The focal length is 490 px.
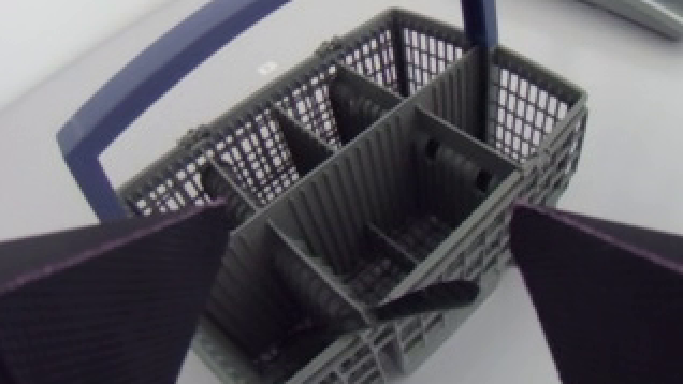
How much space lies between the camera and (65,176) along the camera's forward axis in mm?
445

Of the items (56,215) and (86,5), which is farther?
(86,5)

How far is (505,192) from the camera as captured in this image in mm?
204

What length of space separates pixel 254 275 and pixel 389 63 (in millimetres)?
180

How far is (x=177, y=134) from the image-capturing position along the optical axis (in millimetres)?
452

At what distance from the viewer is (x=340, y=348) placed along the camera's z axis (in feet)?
0.58

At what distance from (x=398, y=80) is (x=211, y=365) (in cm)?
24.4

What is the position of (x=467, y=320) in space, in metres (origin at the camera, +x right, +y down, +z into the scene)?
(0.077, 0.083, 0.291)

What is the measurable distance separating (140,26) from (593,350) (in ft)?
2.21

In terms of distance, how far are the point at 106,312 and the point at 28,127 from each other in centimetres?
57.9

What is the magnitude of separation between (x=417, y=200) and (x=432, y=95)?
0.07 metres

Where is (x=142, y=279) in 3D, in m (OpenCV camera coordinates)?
(-0.032, 0.015, 0.075)

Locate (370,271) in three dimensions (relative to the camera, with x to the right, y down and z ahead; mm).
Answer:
(17, 49, 298)

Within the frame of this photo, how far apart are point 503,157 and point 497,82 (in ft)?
0.25

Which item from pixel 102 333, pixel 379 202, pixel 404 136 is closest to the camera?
pixel 102 333

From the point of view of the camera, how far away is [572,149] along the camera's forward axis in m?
0.25

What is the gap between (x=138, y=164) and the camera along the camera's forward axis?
43.5 cm

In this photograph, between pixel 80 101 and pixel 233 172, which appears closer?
pixel 233 172

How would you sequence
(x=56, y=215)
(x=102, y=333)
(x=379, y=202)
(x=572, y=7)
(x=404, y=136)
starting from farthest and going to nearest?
1. (x=572, y=7)
2. (x=56, y=215)
3. (x=379, y=202)
4. (x=404, y=136)
5. (x=102, y=333)

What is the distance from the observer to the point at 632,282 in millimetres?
63

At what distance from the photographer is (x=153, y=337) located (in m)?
0.08

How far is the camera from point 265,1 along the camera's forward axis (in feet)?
0.51

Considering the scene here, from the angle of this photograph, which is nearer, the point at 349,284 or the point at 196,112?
the point at 349,284
